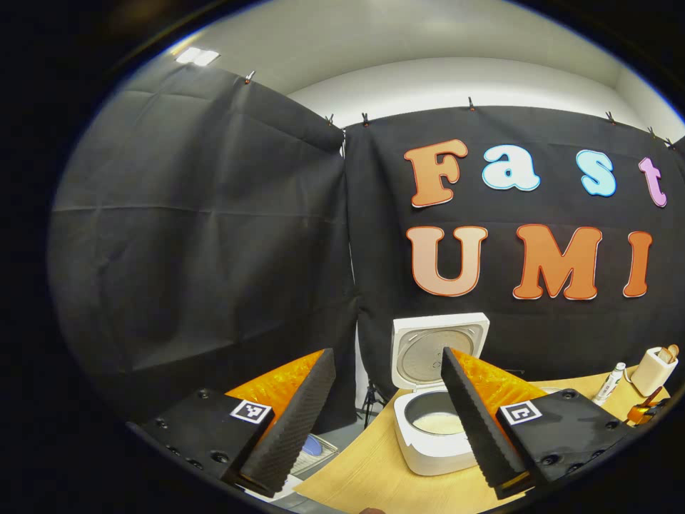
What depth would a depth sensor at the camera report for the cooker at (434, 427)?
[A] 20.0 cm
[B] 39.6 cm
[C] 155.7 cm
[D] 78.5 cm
B
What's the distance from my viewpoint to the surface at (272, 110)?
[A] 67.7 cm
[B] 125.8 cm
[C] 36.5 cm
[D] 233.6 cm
A
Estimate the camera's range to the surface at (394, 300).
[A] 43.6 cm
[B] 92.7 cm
B
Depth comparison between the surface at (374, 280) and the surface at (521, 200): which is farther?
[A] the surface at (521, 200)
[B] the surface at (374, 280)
B
